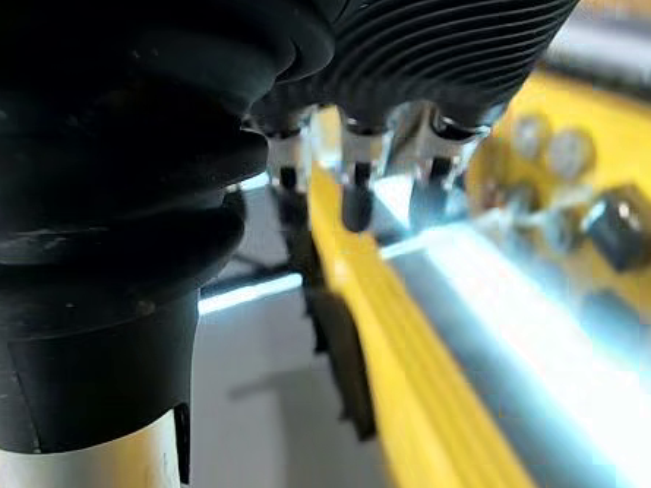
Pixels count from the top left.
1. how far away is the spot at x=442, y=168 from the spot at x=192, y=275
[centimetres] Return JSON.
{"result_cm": 14.0}
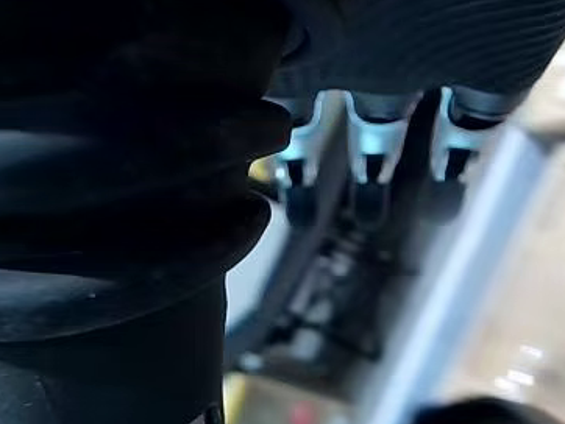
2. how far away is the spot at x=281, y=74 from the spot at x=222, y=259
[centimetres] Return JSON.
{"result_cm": 4.8}
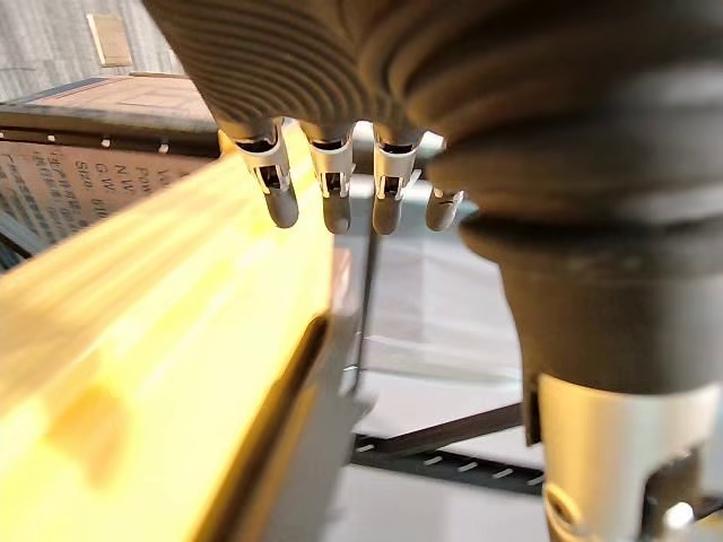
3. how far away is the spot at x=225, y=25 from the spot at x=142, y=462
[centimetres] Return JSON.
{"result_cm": 10.2}
